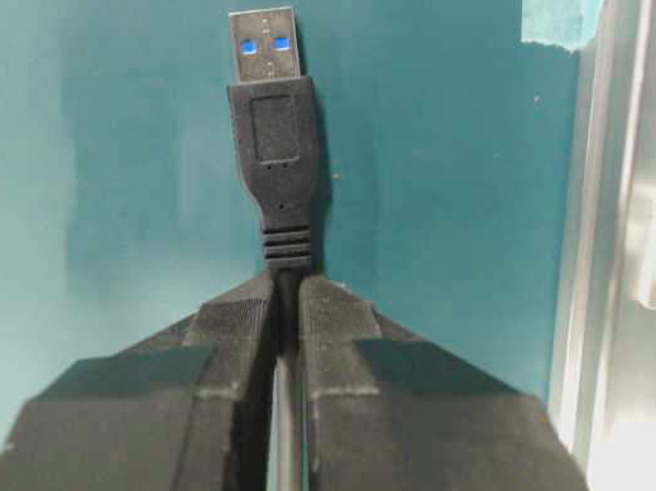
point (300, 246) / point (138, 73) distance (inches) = 2
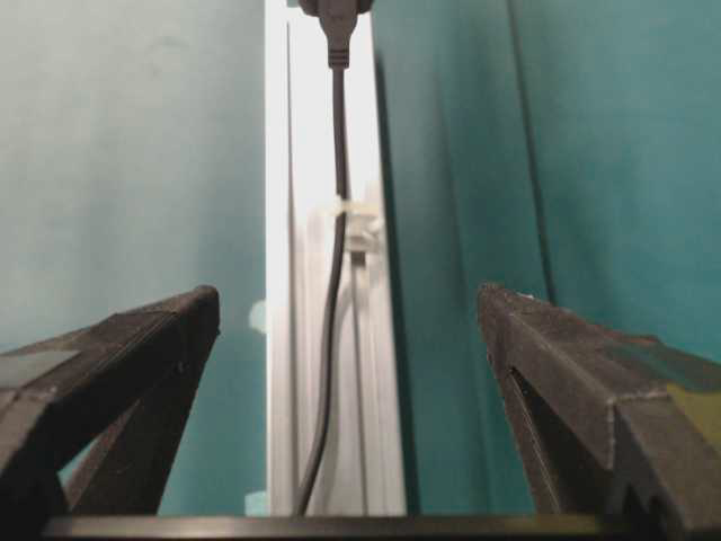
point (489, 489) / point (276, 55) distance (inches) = 10
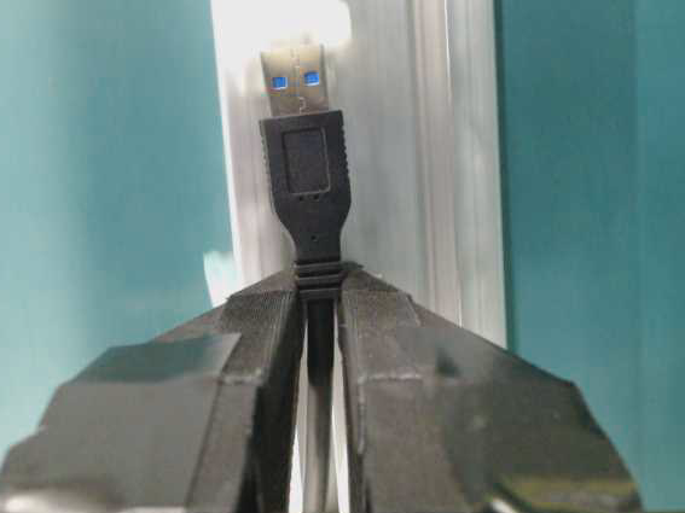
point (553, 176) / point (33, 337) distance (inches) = 5
